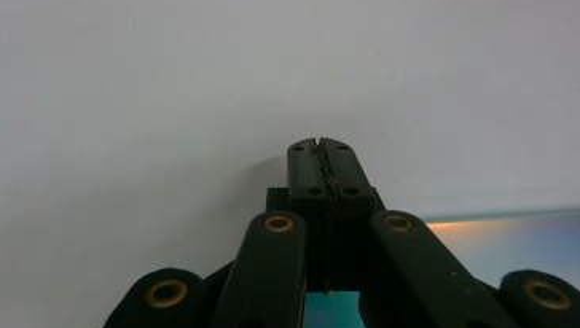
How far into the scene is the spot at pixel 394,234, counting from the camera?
About 7.1 centimetres.
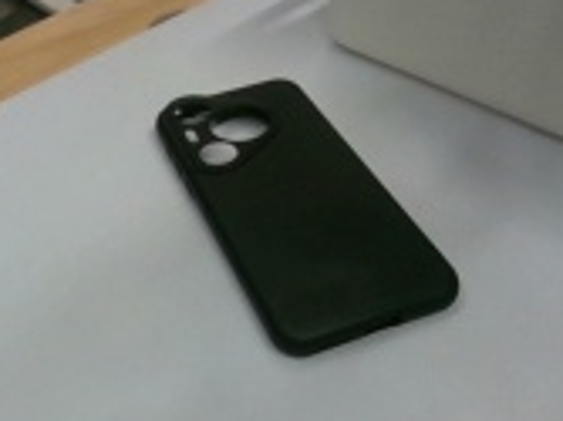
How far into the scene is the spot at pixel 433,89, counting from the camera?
About 39.8 centimetres.
